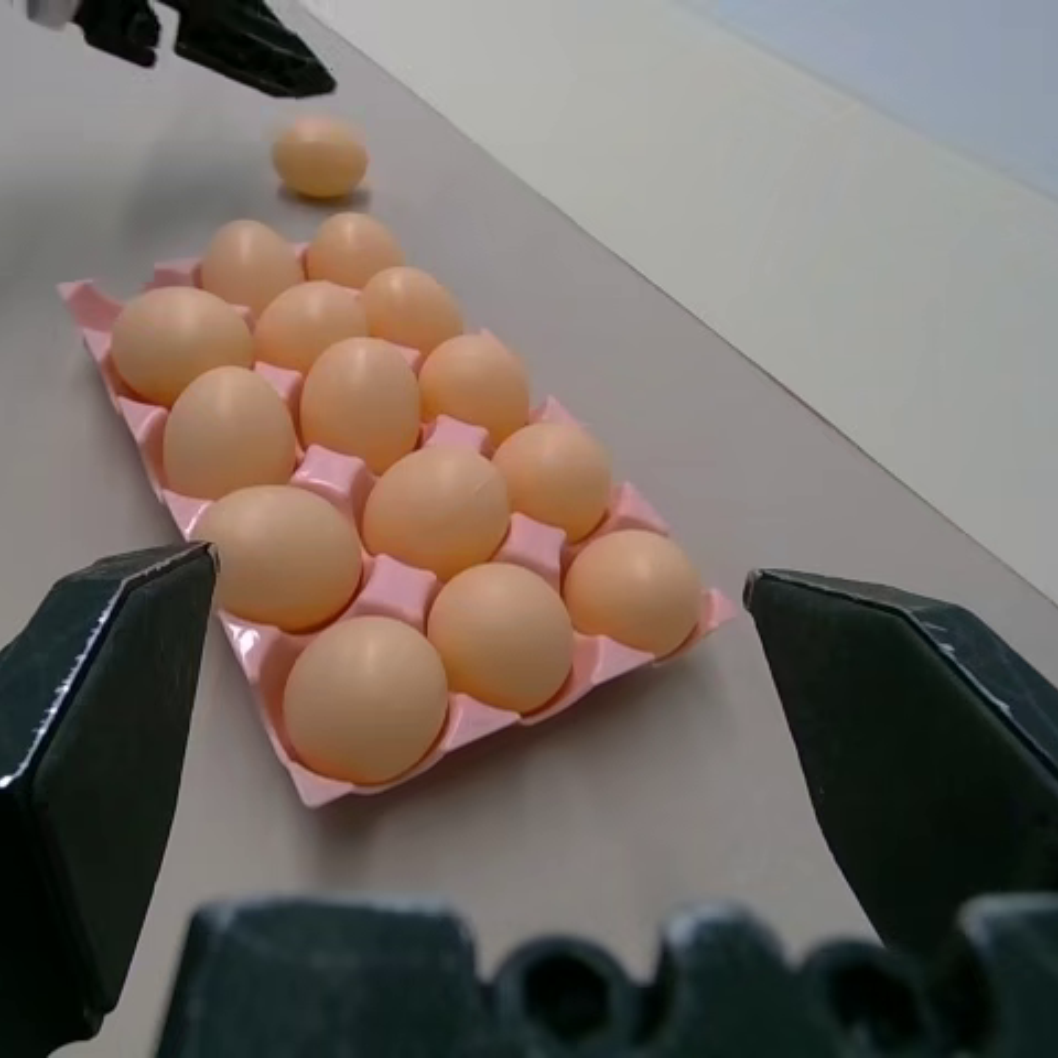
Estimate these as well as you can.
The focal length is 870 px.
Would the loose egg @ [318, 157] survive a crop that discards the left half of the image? No.
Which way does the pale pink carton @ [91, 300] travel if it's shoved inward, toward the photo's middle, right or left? Right.
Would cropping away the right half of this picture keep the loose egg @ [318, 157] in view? Yes.
